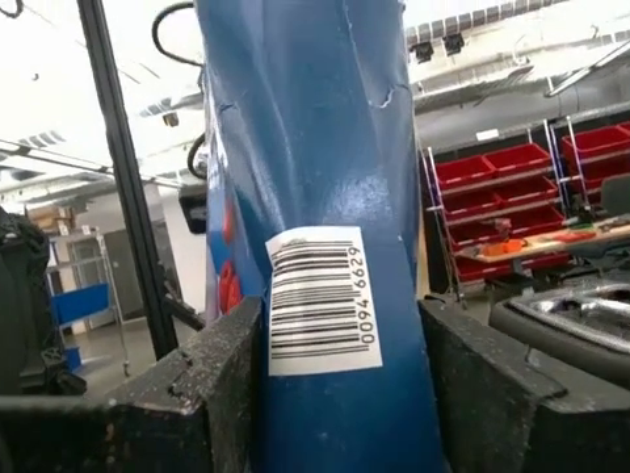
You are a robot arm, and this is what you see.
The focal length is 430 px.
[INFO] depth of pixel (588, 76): 4.44 meters
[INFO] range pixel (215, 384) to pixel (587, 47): 5.36 meters
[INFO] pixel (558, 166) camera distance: 3.77 meters
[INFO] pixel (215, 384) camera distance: 0.06 meters
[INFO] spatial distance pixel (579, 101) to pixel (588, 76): 0.28 meters
